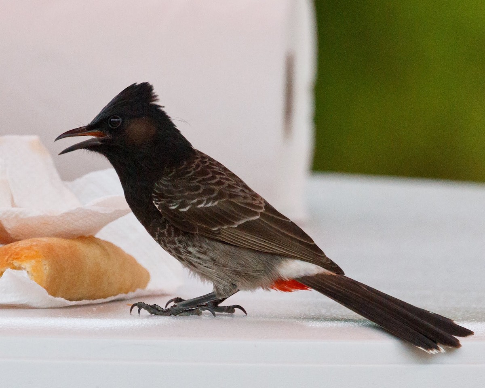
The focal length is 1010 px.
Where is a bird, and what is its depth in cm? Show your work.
Position in the image: (229, 224)
Opposite edges: (75, 128), (436, 352)
Apparent span = √((436 - 75)² + (352 - 128)²) = 425 px
Real span ≈ 18.4 cm
Distance from the camera = focal length · real span / apparent span = 1010 · 18.4 / 425 = 43.7 cm
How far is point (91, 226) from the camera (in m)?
0.451
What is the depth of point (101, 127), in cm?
43.2
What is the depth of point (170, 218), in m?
0.434
